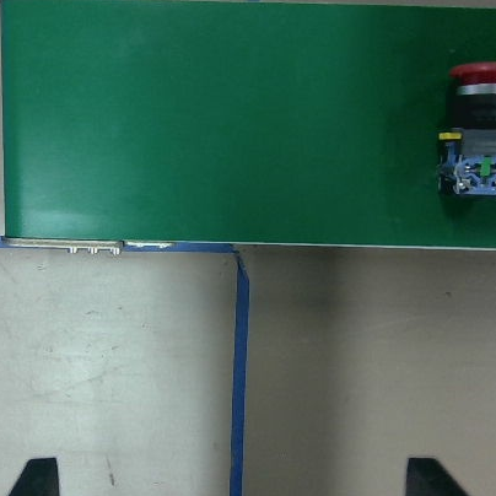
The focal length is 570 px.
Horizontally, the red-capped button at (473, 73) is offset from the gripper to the right.
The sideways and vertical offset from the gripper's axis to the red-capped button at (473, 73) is 15.7 cm right and 15.3 cm up.
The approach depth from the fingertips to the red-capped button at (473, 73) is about 20.7 cm.
